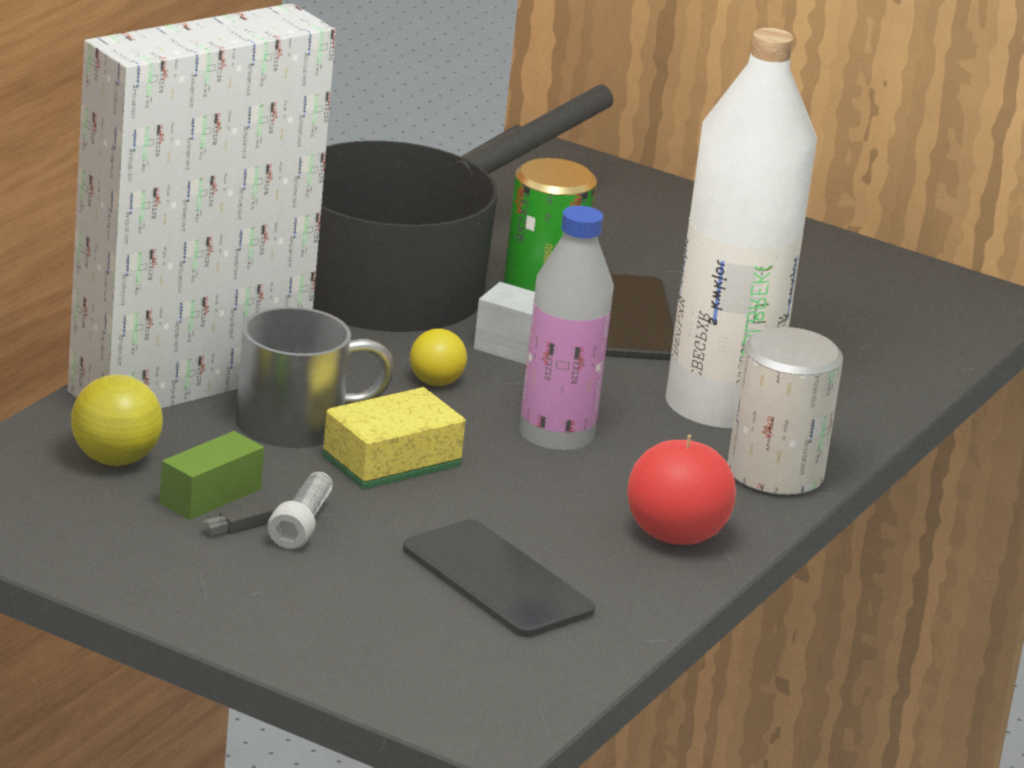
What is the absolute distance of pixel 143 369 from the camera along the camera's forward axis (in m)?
2.626

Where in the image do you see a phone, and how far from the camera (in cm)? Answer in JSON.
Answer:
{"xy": [639, 319], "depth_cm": 285.9}

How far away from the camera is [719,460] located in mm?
2527

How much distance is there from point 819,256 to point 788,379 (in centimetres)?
46.4

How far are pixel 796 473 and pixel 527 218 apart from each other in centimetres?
34.6

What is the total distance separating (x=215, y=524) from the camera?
2.486m

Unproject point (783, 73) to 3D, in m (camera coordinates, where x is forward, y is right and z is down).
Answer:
(2.619, 0.204, -0.233)

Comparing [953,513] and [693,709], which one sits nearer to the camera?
[953,513]

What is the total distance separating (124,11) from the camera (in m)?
3.097

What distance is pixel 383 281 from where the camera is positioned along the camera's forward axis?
278.9 centimetres

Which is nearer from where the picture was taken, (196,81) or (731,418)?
(196,81)

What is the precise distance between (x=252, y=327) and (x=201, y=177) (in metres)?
0.127

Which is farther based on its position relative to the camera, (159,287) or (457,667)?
(159,287)

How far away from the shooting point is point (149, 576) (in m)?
2.431

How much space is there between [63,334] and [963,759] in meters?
0.914

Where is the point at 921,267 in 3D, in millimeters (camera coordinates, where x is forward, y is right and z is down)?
(3027, 355, -101)

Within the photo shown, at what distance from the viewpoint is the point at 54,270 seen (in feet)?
10.263

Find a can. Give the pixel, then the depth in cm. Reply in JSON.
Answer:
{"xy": [784, 411], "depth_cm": 259.1}

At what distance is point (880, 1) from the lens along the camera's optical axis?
2987 millimetres
